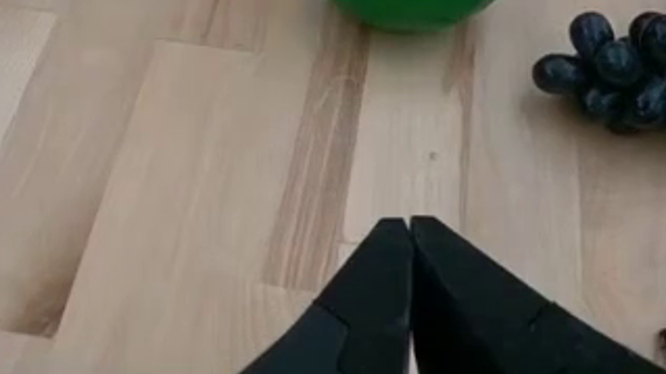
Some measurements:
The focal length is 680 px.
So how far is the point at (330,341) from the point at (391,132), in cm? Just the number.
21.9
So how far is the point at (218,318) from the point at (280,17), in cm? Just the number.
13.6
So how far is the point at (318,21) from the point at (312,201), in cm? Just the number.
8.7
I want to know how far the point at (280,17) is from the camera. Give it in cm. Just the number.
30.1
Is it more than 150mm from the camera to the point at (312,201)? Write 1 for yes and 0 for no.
1
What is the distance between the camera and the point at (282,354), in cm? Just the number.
6.5
